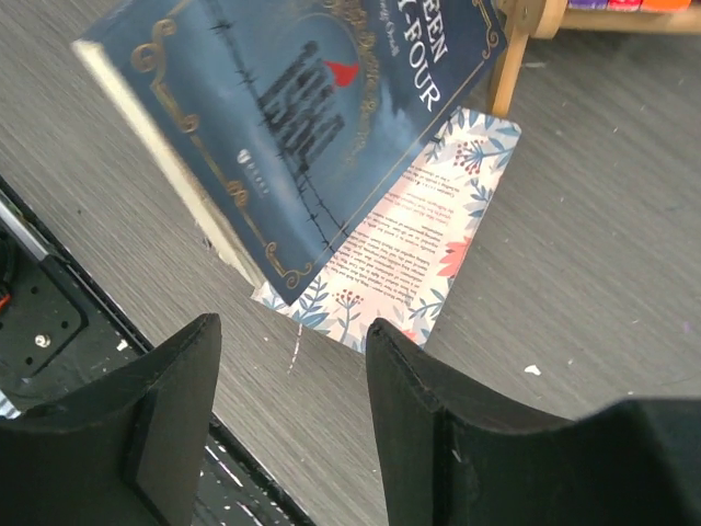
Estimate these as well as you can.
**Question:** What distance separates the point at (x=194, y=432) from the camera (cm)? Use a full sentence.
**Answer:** Seen from the camera, the point at (x=194, y=432) lies at a depth of 11.1 cm.

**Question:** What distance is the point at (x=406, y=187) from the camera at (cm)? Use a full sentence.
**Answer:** In this image, the depth of the point at (x=406, y=187) is roughly 35.7 cm.

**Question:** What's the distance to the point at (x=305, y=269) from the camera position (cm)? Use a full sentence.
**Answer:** The point at (x=305, y=269) is at a depth of 22.4 cm.

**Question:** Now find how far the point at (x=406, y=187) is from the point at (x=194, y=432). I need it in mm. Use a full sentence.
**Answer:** The vector from the point at (x=194, y=432) to the point at (x=406, y=187) has a length of 276 mm.

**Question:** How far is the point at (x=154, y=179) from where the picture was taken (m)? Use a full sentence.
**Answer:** The distance between the lens and the point at (x=154, y=179) is 0.384 m.

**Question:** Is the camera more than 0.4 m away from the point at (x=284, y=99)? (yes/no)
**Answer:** no

